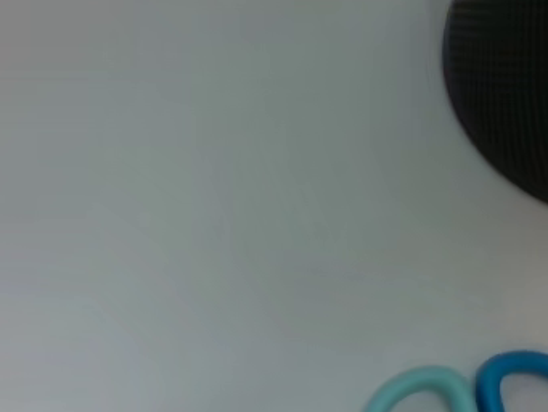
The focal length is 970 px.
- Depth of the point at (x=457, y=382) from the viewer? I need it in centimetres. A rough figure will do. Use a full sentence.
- Along the camera's viewing axis, the point at (x=457, y=382) is 20 centimetres out.
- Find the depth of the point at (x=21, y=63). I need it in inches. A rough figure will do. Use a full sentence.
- The point at (x=21, y=63) appears at a camera distance of 9 inches.
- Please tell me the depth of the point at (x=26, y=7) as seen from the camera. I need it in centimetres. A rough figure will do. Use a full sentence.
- Looking through the camera, the point at (x=26, y=7) is about 22 centimetres away.
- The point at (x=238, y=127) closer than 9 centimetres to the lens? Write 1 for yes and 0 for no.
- 0
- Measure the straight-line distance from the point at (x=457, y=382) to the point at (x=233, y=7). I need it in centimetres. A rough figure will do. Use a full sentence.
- The 3D distance between the point at (x=457, y=382) and the point at (x=233, y=7) comes to 10 centimetres.
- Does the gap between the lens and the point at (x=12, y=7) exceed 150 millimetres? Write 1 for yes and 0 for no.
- 1
